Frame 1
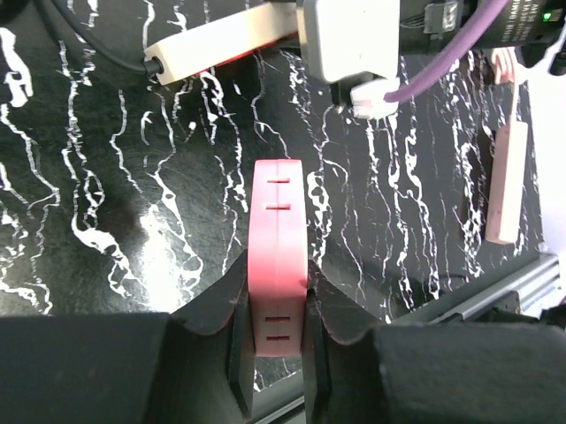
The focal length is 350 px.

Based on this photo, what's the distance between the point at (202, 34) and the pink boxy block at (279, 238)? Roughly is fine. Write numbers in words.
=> Twenty-one centimetres
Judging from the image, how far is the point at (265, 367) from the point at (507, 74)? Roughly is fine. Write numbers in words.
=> Fifty-nine centimetres
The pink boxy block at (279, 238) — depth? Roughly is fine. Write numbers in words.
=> Eleven centimetres
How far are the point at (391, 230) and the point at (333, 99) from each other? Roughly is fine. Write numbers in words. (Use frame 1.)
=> Twenty-nine centimetres
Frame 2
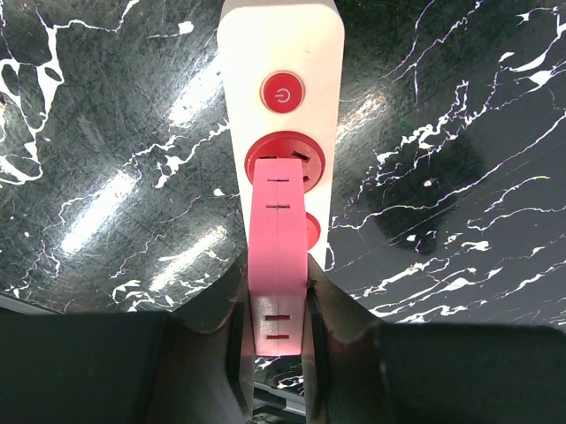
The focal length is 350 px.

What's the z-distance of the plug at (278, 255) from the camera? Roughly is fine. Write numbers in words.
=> Ten centimetres
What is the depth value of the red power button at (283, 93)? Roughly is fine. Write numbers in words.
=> Thirteen centimetres
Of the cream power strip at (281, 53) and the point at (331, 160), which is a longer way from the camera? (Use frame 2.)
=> The point at (331, 160)
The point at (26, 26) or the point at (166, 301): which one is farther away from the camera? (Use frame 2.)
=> The point at (166, 301)
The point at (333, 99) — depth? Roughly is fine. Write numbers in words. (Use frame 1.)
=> Eighteen centimetres
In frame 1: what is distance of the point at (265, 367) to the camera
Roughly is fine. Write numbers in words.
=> Thirty-four centimetres
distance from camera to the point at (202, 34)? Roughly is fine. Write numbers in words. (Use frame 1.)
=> Twenty-five centimetres
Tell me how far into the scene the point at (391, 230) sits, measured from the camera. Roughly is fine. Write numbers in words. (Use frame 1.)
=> Forty-four centimetres
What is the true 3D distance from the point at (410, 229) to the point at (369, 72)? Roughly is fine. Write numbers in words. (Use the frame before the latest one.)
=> Thirty-three centimetres
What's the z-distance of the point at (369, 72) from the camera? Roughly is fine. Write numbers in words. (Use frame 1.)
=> Eighteen centimetres
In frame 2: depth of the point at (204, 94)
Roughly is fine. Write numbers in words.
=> Sixteen centimetres
